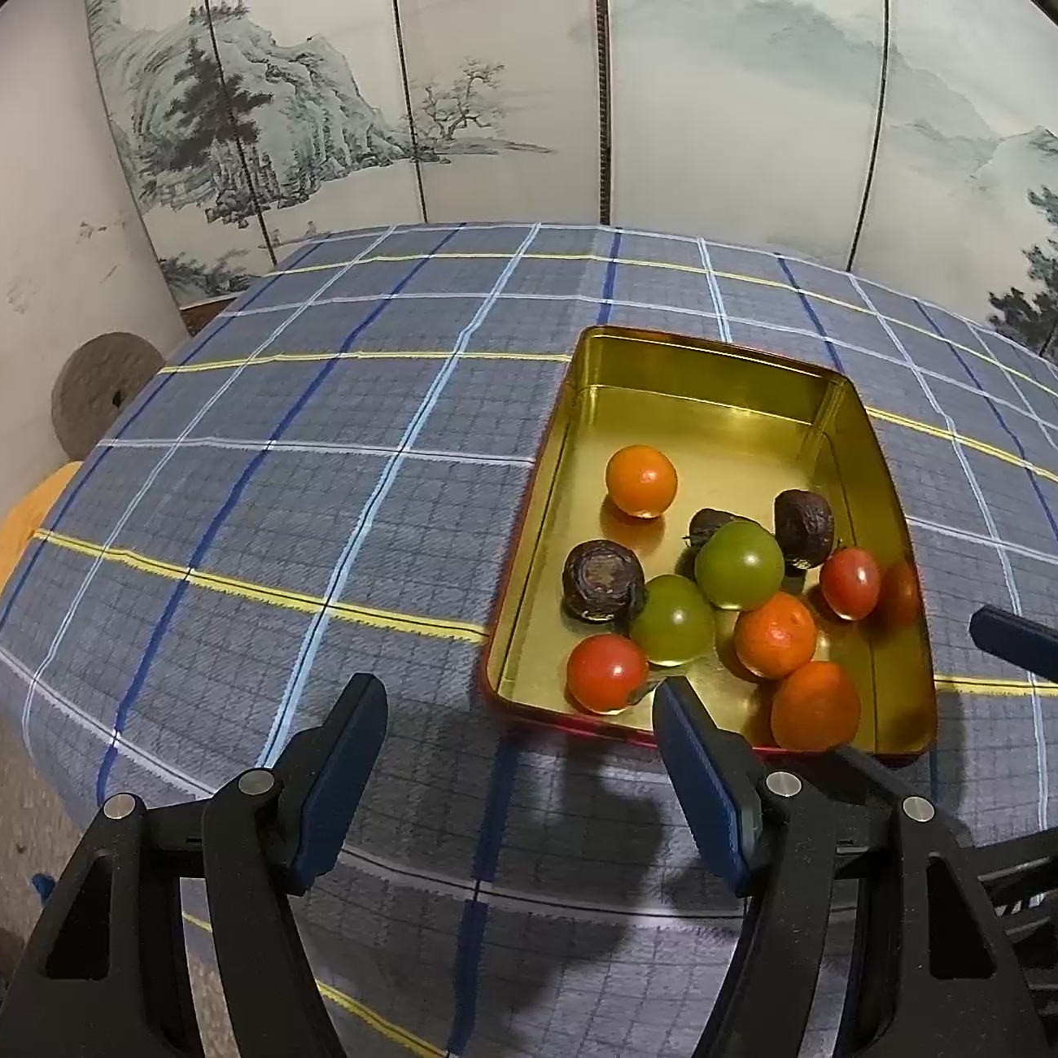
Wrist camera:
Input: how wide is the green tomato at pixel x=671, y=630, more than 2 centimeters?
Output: Yes
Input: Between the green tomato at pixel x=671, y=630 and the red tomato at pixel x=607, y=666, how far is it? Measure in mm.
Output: 29 millimeters
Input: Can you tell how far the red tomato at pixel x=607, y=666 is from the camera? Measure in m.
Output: 0.180 meters
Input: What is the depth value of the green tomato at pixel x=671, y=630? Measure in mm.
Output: 184 millimeters
